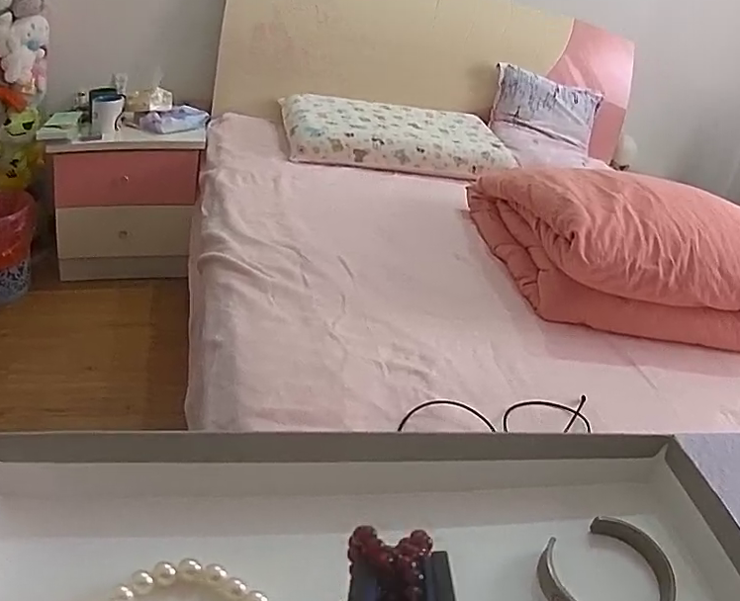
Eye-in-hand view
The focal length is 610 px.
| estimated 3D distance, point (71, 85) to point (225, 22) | 1.8 feet |
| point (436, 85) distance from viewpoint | 6.5 feet |
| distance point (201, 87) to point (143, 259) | 2.0 feet |
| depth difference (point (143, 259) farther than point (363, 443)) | 5.0 feet |
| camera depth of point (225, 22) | 5.7 feet |
